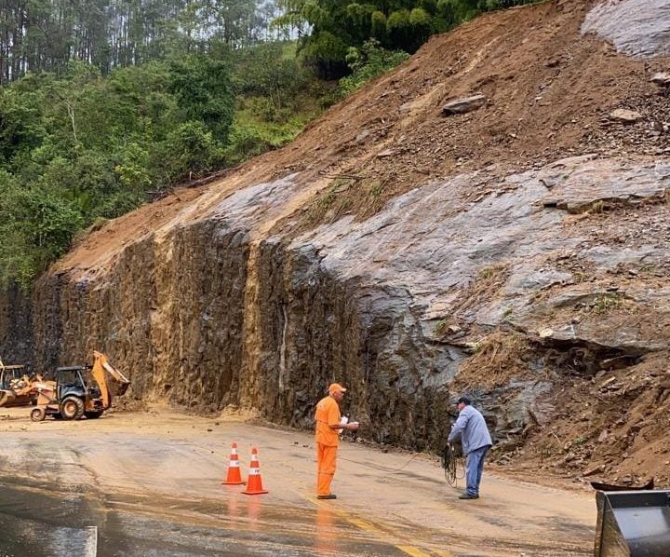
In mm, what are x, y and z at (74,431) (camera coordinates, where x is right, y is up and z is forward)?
(-6618, -3895, 21641)

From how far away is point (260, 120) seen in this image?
51.8m

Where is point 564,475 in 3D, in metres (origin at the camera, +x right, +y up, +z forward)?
(3.28, -2.81, 12.15)

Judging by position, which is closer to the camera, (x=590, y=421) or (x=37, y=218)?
(x=590, y=421)

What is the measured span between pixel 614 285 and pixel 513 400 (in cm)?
276

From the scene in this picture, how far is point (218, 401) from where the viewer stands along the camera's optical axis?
24.8 meters

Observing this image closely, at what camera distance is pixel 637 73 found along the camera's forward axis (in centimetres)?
2131

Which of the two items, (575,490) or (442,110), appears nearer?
(575,490)

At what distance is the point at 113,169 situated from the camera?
42250 millimetres

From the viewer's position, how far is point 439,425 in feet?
48.9

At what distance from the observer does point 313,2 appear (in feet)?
153

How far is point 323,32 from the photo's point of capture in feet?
153

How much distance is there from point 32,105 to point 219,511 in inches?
2069

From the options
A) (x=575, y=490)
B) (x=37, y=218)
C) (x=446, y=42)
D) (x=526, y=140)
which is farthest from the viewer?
(x=37, y=218)

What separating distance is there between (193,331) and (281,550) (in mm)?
19258

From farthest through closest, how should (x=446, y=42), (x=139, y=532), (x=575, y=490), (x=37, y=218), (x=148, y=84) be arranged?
(x=148, y=84)
(x=37, y=218)
(x=446, y=42)
(x=575, y=490)
(x=139, y=532)

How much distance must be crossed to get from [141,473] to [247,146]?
2948 centimetres

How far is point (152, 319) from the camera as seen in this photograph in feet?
96.3

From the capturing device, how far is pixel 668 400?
39.6 feet

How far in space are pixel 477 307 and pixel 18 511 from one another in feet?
29.5

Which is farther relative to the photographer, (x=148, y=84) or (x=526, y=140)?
(x=148, y=84)

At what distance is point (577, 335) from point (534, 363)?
84cm

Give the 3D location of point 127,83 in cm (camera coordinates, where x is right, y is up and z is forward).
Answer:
(-1386, 1299, 5669)
